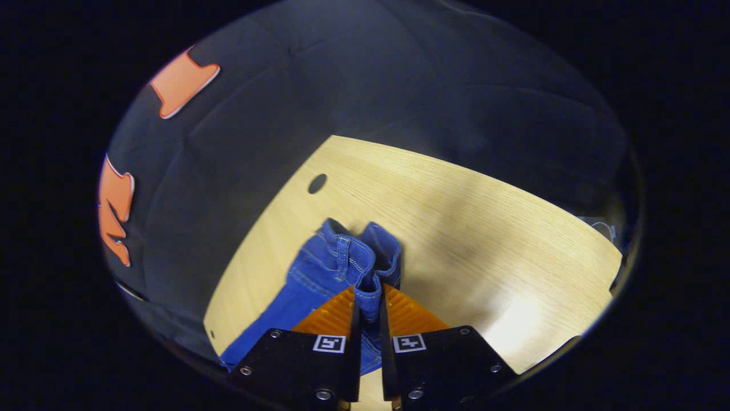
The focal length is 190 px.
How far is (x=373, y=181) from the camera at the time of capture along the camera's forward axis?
27.2 cm

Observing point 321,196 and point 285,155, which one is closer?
point 321,196

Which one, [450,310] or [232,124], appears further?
[232,124]

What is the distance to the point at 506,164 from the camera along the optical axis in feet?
1.241

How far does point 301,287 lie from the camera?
216 millimetres

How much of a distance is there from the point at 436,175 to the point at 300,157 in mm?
348

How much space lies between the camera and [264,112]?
0.956 ft

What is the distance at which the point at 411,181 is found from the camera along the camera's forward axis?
23.6 cm

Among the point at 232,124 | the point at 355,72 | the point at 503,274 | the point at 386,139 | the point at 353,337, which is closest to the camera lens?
the point at 353,337

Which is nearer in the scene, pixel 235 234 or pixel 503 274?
pixel 503 274

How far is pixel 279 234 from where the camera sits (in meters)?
0.330

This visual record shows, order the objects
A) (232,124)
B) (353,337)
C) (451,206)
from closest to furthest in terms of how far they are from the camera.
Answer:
1. (353,337)
2. (451,206)
3. (232,124)

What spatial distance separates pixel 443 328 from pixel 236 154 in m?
0.446

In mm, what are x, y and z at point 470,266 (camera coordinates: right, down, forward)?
(97, 59, 143)

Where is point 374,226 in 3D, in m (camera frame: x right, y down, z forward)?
(0.010, 0.022, 0.217)

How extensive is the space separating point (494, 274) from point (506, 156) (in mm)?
425

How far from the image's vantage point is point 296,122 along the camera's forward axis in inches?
14.21

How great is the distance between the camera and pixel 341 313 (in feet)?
0.306

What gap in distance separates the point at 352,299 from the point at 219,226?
0.429m

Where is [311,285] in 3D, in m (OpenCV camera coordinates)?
(-0.070, 0.110, 0.208)

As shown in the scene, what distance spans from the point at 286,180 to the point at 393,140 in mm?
337

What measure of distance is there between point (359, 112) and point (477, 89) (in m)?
0.316

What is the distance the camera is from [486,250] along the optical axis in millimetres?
142
